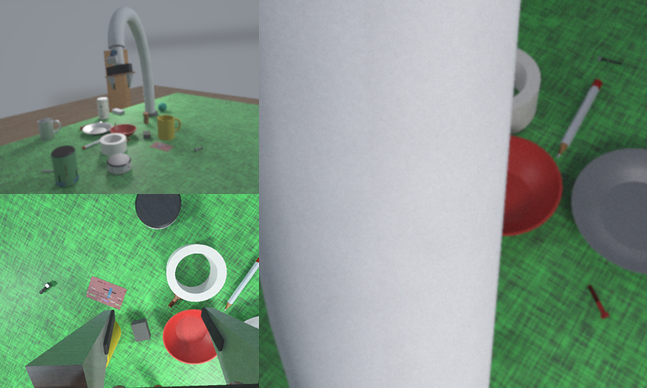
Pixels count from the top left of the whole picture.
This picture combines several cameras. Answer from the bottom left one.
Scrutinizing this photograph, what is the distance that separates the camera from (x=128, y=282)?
0.377 m

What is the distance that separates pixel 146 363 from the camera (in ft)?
1.409

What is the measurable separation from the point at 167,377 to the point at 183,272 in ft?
0.870

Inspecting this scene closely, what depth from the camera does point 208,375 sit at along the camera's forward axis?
0.406 metres

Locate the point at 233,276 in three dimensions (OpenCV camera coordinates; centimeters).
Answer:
(21.5, -3.0, 32.8)

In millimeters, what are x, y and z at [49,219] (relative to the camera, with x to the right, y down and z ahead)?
(-174, -158, 370)

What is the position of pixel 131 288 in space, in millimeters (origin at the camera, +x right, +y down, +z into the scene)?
(4, -6, 380)

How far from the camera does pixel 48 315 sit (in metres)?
0.444

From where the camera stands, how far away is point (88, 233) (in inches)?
14.24

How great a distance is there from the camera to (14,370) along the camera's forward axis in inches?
20.43

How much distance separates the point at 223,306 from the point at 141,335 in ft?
0.623

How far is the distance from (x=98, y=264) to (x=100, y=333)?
0.316 meters

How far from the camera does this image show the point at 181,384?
428mm

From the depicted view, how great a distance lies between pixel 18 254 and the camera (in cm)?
41.0

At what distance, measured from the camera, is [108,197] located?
331 mm
